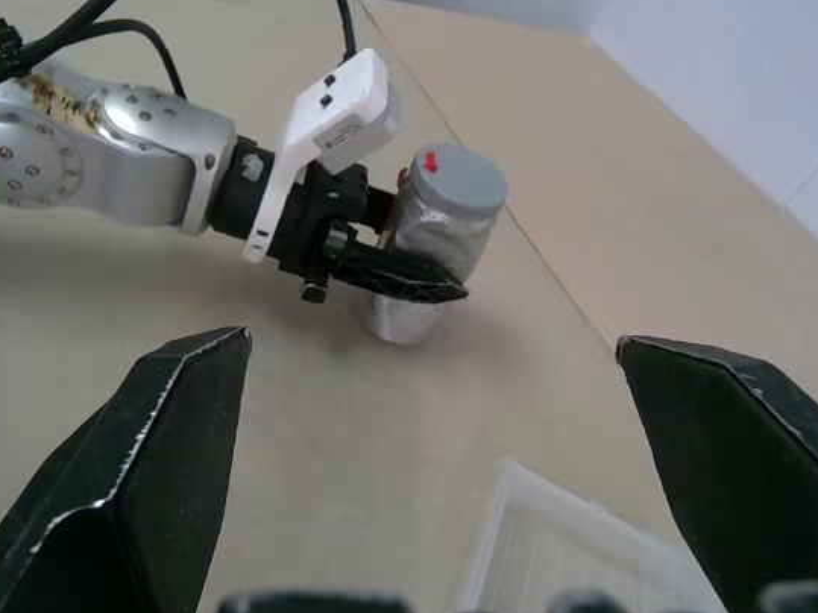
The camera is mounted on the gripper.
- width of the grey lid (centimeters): 5.1
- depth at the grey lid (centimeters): 29.7
